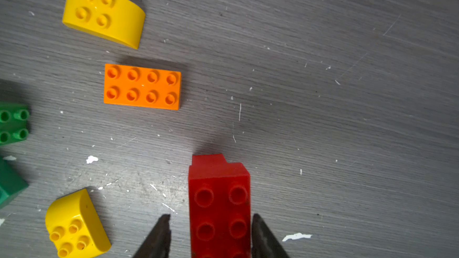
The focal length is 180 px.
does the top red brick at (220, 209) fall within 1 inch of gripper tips yes
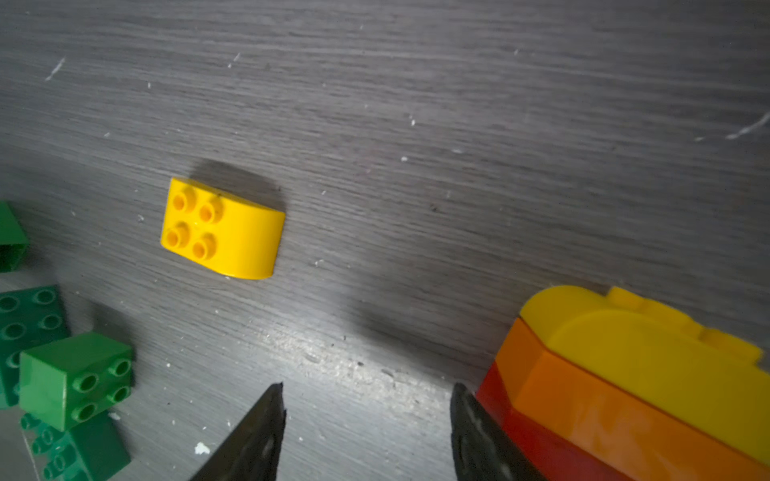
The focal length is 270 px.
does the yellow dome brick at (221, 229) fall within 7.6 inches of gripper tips yes
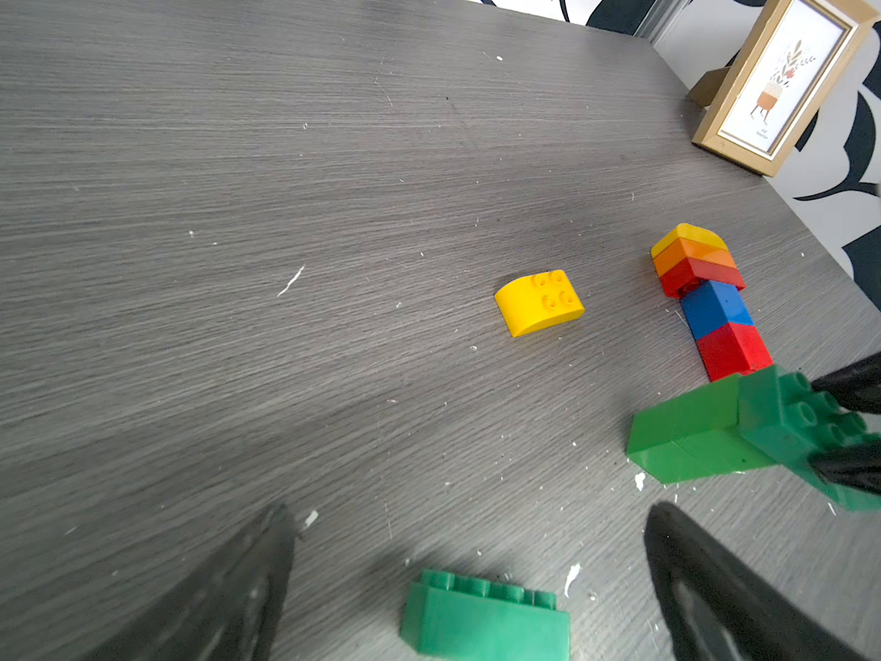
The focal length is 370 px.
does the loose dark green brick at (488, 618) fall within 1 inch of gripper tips no
